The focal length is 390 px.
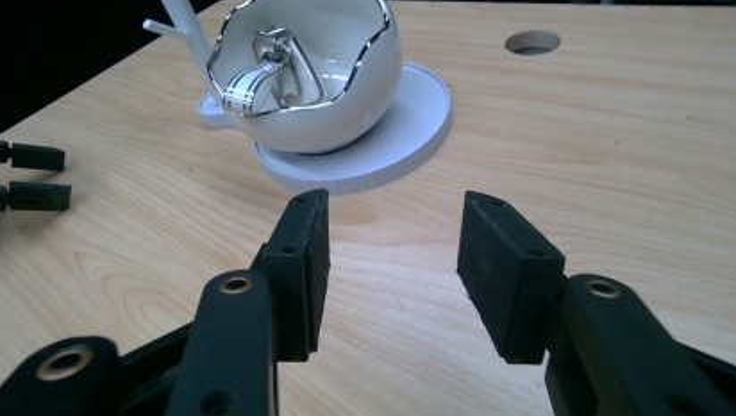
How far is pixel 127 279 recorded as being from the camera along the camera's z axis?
269 millimetres

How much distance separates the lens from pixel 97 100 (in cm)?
49.0

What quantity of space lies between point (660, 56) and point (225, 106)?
0.342m

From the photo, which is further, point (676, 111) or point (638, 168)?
point (676, 111)

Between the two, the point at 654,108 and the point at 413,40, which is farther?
the point at 413,40

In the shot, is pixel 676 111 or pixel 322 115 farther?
pixel 676 111

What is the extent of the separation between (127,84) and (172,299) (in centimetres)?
38.7

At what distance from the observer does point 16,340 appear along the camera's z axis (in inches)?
9.97

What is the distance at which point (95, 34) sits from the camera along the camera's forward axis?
2.112ft

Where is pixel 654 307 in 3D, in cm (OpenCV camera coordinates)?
(13.8, 4.8, 18.7)

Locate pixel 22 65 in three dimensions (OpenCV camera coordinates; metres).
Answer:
(-0.516, -0.213, 0.571)

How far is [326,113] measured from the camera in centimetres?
24.1

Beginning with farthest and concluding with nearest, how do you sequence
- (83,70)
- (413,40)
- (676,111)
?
(83,70) → (413,40) → (676,111)

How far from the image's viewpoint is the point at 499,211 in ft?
0.296

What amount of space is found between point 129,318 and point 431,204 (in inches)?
8.24

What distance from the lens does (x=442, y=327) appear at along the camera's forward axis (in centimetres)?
20.2

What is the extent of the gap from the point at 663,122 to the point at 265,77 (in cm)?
27.1

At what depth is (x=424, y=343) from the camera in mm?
198

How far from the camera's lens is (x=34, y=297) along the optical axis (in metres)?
0.277

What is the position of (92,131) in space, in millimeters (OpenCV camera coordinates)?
(-316, -88, 437)

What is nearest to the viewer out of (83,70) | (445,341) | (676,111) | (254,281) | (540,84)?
(254,281)

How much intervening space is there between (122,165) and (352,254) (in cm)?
27.4
